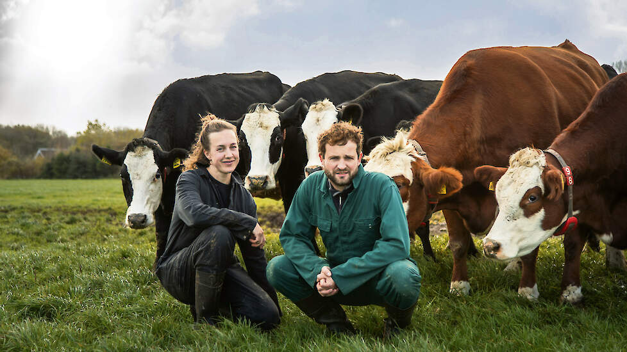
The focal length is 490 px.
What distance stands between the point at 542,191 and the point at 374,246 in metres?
1.50

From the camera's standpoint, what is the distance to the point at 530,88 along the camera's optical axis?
17.9ft

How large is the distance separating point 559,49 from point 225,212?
21.3 feet

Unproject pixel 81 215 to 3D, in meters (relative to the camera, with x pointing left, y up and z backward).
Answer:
(6.38, -1.08, -13.48)

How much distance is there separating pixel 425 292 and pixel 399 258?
1.44m

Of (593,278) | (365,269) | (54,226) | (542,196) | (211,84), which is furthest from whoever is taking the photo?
(54,226)

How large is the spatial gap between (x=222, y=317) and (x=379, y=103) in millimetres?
4470

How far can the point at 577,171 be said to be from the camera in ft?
13.2

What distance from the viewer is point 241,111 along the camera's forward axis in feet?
27.0

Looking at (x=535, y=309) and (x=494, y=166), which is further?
(x=494, y=166)

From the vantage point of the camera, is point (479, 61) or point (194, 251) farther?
point (479, 61)

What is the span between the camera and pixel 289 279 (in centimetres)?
326

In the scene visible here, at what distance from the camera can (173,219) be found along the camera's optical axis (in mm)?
3766

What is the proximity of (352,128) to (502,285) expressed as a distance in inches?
95.5

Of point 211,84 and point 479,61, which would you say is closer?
point 479,61

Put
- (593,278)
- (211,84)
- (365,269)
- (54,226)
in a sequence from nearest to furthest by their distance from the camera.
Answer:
(365,269) < (593,278) < (211,84) < (54,226)

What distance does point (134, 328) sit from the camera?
372 cm

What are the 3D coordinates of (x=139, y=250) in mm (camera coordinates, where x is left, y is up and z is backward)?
(2401, -1030, -6770)

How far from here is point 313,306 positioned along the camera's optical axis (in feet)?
10.9

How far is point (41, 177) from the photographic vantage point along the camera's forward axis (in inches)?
1623

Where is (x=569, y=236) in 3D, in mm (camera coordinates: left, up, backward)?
(-2256, -534, -4324)

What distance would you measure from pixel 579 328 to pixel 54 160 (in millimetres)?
45304

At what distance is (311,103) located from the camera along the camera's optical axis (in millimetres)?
7695
